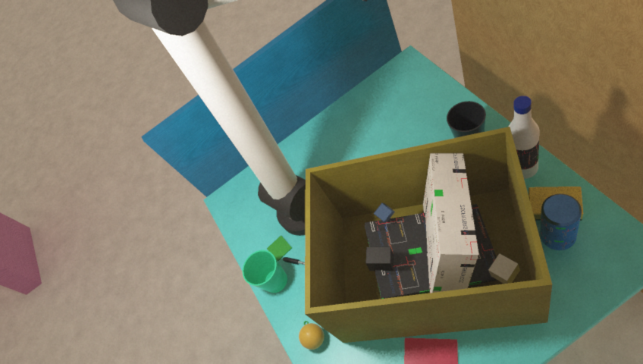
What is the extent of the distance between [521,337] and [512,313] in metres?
0.09

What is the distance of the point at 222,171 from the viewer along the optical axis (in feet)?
4.77

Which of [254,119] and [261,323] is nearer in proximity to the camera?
[254,119]

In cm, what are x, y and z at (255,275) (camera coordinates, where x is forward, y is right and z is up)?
(113.5, -15.1, -21.6)

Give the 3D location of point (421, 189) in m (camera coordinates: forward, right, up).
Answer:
(1.067, 0.217, -0.016)

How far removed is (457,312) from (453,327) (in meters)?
0.10

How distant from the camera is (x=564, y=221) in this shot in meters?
0.88

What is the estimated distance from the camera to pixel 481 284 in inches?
39.03

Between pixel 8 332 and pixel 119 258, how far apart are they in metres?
0.64

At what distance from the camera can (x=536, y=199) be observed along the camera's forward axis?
3.315 ft

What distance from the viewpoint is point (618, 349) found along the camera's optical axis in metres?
1.47

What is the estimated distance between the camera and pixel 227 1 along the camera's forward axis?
756mm

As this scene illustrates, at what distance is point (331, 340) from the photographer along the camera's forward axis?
1.04 metres

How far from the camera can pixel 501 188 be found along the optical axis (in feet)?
3.50

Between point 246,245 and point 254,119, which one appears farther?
point 246,245

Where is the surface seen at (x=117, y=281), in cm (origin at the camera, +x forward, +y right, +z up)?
(226.5, -93.9, -45.8)

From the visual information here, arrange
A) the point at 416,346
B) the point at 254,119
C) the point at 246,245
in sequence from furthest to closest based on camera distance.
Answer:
the point at 246,245 > the point at 416,346 > the point at 254,119

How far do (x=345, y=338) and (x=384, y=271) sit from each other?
0.544 feet

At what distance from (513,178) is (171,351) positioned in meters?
1.60

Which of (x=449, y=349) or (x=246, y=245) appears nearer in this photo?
(x=449, y=349)

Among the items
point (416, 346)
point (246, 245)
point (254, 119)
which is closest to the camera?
point (254, 119)

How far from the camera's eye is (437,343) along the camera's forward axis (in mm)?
965

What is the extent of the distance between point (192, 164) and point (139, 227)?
1167 mm
